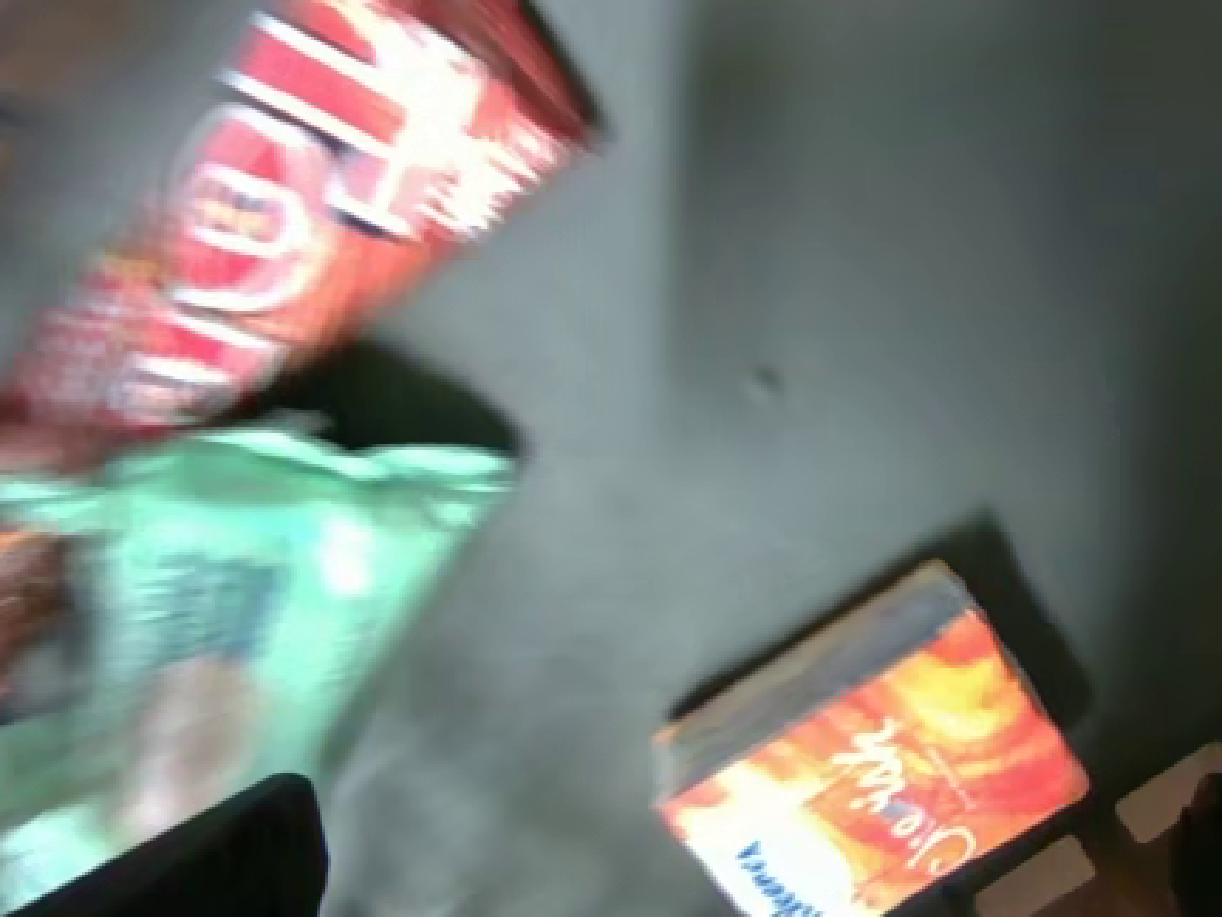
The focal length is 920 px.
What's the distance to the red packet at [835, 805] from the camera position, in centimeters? 18.2
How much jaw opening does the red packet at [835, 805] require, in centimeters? 7.2
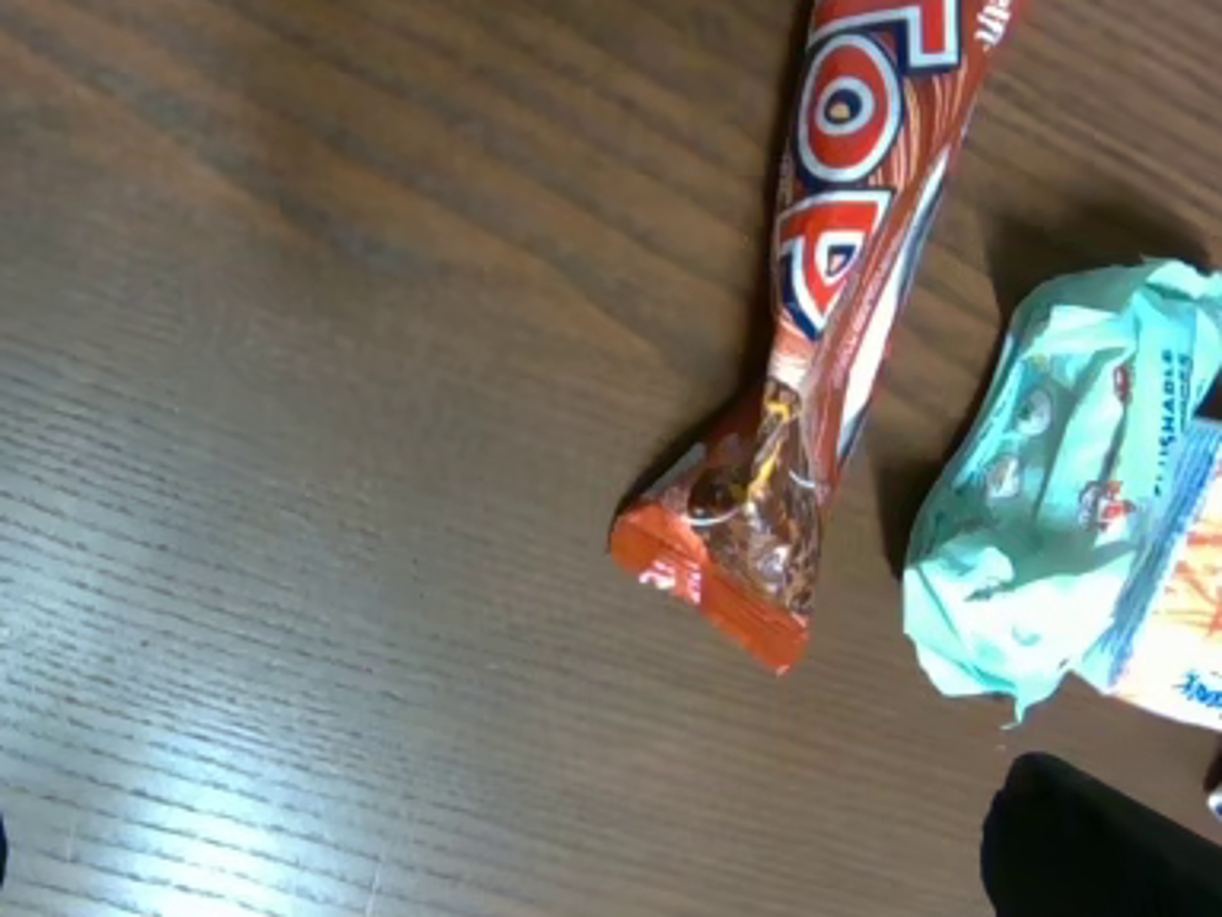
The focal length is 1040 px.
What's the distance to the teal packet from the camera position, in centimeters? 24.6
